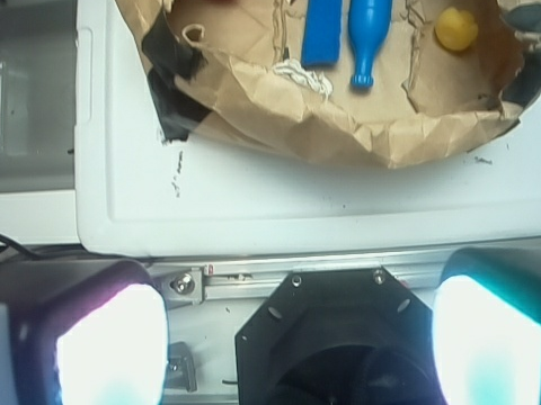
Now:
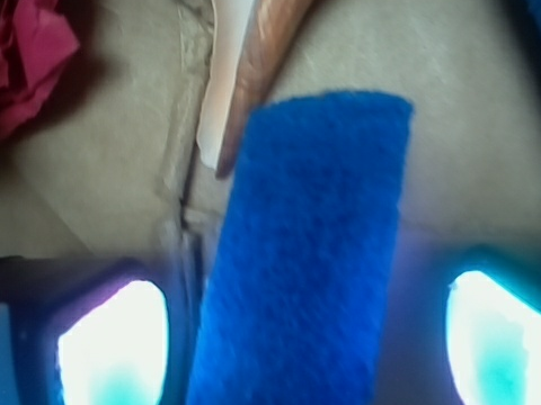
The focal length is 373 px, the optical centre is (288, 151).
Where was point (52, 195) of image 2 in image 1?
[245, 7]
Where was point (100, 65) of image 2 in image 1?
out of view
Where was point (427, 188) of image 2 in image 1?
[342, 8]
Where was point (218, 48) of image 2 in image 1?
out of view
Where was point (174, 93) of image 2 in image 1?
out of view
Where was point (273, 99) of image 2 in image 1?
out of view
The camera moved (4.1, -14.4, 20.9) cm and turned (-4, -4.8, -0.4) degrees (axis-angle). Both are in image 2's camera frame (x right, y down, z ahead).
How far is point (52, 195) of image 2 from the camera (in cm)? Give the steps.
In image 1: (245, 7)
Lens distortion: too large to triangulate
Depth ≈ 7.6 cm
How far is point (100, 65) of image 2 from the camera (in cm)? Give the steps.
In image 1: out of view, so can't triangulate
Depth ≈ 7.5 cm
